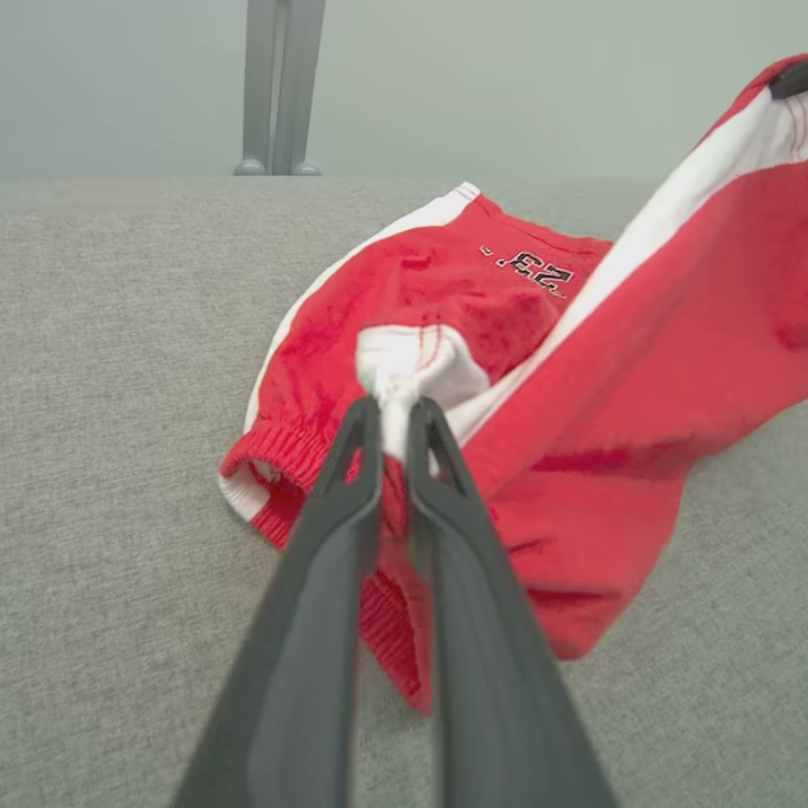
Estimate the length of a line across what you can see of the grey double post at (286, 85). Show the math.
True size: about 8.0 cm
Opposite edges: (244, 84), (314, 86)
Size in pixels = sqrt((314 - 244)^2 + (86 - 84)^2) = 70 px
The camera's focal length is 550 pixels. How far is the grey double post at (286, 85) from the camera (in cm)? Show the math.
Distance = focal length * true size / size in pixels = 550 * 8.0 / 70 = 62.9 cm
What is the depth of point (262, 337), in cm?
25.7
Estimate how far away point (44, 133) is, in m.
0.57
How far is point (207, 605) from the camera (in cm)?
17.2
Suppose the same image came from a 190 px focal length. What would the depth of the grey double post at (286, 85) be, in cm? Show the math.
Distance = focal length * true size / size in pixels = 190 * 8.0 / 70 = 21.7 cm
